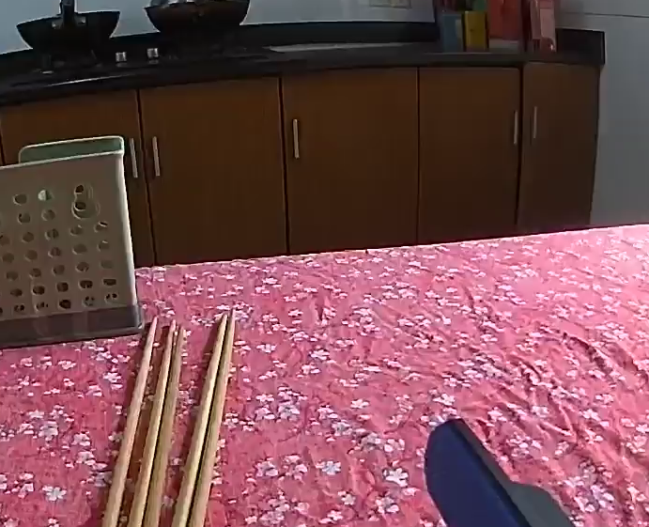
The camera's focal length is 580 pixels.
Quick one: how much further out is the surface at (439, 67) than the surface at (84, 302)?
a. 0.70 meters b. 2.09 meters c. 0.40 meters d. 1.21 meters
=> d
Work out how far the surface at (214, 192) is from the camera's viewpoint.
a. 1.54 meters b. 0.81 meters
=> a
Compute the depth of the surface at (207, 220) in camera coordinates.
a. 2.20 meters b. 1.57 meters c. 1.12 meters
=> b
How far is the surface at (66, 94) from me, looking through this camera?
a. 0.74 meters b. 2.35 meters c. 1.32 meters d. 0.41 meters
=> c
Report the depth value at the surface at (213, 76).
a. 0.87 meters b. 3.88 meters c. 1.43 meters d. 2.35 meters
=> c
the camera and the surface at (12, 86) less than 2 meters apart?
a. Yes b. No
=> a
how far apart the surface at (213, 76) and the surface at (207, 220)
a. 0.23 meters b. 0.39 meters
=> b
